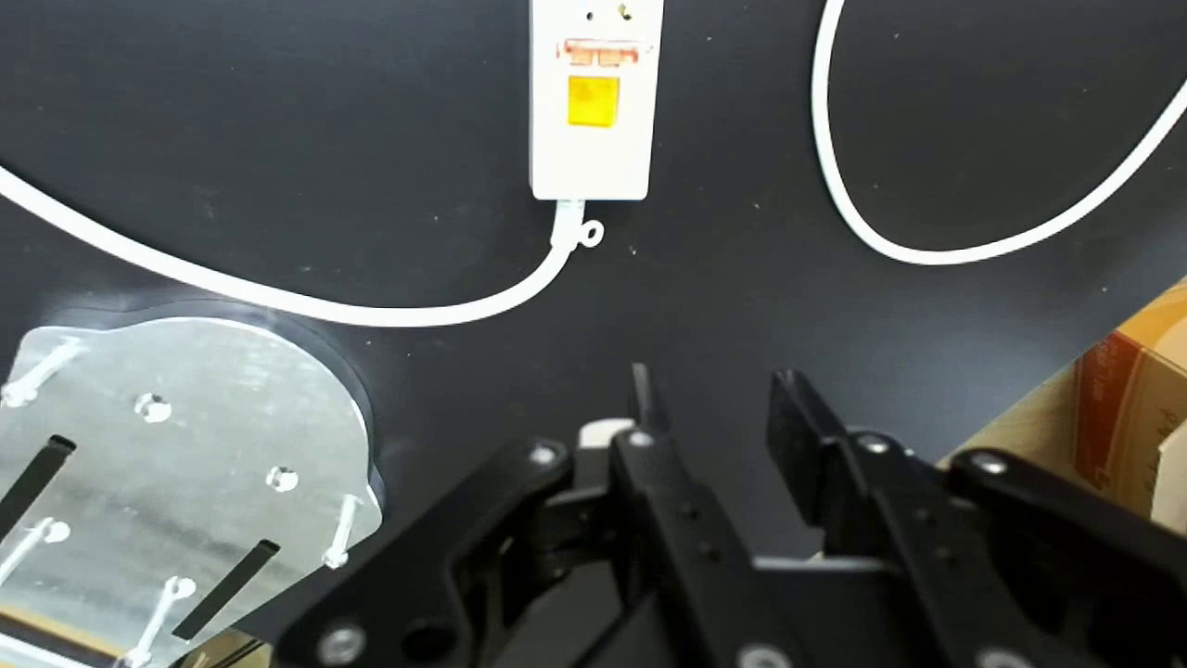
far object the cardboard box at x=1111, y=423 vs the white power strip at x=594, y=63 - The cardboard box
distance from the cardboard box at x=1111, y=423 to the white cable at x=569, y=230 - 148.5 cm
